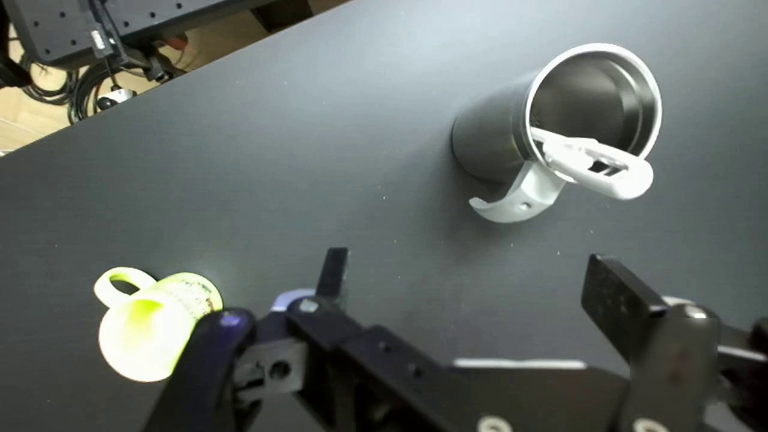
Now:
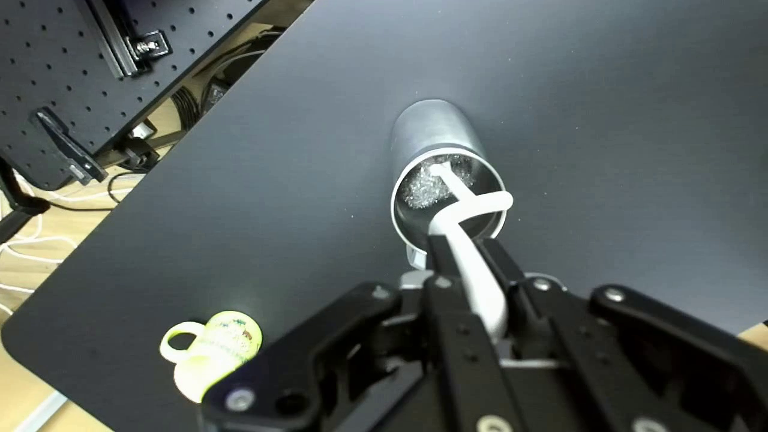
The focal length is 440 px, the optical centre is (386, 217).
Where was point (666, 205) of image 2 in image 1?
[703, 283]
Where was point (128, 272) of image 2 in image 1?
[90, 186]
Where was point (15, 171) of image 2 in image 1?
[12, 31]
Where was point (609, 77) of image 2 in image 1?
[677, 133]
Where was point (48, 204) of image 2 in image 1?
[31, 80]
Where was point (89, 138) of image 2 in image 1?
[125, 18]
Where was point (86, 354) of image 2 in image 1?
out of view
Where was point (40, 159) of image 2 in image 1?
[54, 20]
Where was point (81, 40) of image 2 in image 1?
out of view
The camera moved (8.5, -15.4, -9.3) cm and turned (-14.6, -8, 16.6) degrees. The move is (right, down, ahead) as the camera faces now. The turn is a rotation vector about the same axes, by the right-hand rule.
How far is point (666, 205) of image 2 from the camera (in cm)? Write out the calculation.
Match in image 1: (703, 283)
Lens distortion: small
Without the rotation = (703, 283) rotated by (14.6, 8, -16.6) degrees = (805, 55)
Shift in y = 55 - 205 = -150 px
Pixels from centre = 55 - 217 = -162 px
Depth = (focal length * move down - pixels from centre * move ahead) / shift = (440 * (-15.4) - (-162) * (-9.3)) / (-150) = (-6776 - 1506.6) / (-150) = -8282.6 / (-150) = 55.2 cm
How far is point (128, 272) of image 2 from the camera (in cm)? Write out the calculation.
Match in image 1: (90, 186)
Lens distortion: small
Without the rotation = (90, 186) rotated by (14.6, 8, -16.6) degrees = (153, 152)
Shift in y = 152 - 272 = -120 px
Pixels from centre = 152 - 217 = -65 px
Depth = (focal length * move down - pixels from centre * move ahead) / shift = (440 * (-15.4) - (-65) * (-9.3)) / (-120) = (-6776 - 604.5) / (-120) = -7380.5 / (-120) = 61.5 cm
